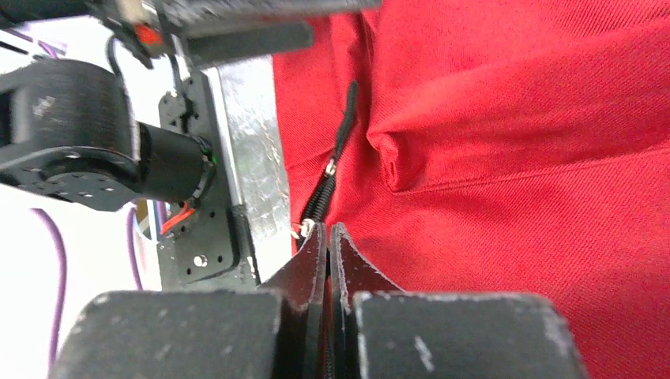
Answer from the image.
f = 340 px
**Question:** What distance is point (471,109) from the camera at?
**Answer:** 143 millimeters.

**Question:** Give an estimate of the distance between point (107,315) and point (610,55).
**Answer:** 149 millimeters.

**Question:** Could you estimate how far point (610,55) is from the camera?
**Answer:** 111 millimeters.

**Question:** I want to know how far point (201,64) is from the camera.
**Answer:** 193 millimeters.

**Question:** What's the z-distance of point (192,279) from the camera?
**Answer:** 300 millimeters.

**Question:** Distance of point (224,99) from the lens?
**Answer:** 325 millimeters.

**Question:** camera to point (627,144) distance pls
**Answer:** 124 millimeters.

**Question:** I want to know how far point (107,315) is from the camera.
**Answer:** 33 millimeters.

